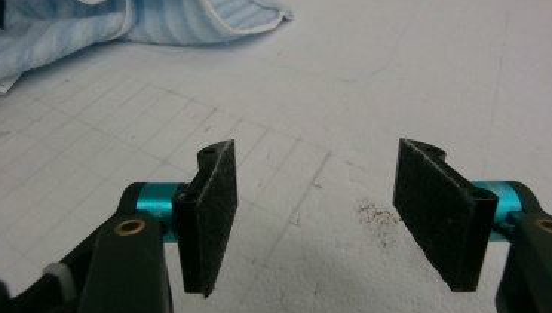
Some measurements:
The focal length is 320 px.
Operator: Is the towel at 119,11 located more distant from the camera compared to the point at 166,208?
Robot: Yes.
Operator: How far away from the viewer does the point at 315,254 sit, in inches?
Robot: I'd estimate 5.5 inches.
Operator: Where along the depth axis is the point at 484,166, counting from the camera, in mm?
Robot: The point at 484,166 sits about 163 millimeters away.
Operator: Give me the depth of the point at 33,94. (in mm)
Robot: 223 millimeters.
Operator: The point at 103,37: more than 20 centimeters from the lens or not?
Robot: Yes.
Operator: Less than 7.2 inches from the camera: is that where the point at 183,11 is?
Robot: No.
